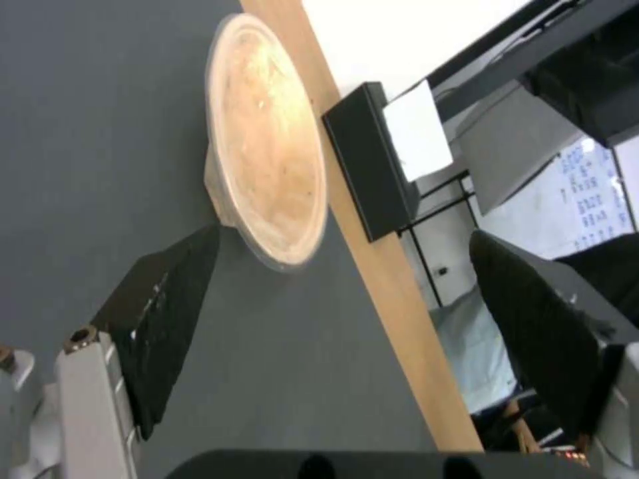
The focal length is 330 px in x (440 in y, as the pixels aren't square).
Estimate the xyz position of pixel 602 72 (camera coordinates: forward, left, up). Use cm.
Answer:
(61.9, -55.2, 24.6)

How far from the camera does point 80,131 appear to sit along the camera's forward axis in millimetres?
218

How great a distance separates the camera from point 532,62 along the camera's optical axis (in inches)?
27.15

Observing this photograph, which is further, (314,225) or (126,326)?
(314,225)

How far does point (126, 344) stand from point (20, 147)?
18.1 cm

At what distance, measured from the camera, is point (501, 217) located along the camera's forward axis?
2.485m

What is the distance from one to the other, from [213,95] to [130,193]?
3.23 inches

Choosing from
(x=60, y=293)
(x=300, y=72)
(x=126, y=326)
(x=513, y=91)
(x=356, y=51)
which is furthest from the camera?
(x=513, y=91)

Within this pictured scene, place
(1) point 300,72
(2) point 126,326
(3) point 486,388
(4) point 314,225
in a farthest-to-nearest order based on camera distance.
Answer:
(3) point 486,388 > (1) point 300,72 > (4) point 314,225 > (2) point 126,326

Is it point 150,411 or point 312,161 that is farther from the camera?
point 312,161

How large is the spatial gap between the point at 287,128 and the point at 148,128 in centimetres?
15.0

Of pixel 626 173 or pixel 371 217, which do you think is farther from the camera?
pixel 626 173

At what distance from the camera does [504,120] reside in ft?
5.583

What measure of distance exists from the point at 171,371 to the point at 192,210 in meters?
0.204

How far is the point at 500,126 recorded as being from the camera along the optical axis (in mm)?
1720

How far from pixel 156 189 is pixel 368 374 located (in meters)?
0.336

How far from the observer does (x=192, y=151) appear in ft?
0.977

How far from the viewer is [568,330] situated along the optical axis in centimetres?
7.7

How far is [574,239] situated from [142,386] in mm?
2960

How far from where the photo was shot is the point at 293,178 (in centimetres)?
35.1

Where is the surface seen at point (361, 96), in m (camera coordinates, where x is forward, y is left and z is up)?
(0.542, -0.072, 0.183)

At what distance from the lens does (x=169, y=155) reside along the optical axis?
275mm

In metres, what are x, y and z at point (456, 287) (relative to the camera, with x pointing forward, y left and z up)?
(3.080, -1.329, -0.329)
